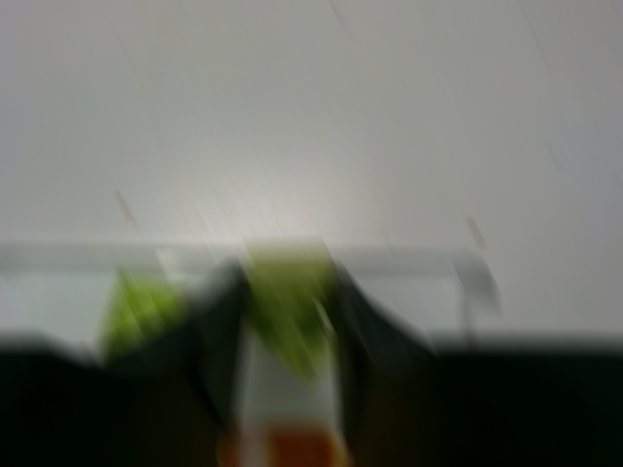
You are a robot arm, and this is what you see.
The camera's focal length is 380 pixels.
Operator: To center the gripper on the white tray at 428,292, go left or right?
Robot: Right
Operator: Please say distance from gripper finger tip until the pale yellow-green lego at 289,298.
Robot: 1.3 centimetres
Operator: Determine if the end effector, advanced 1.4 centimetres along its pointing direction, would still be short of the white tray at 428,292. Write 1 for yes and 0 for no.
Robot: 1
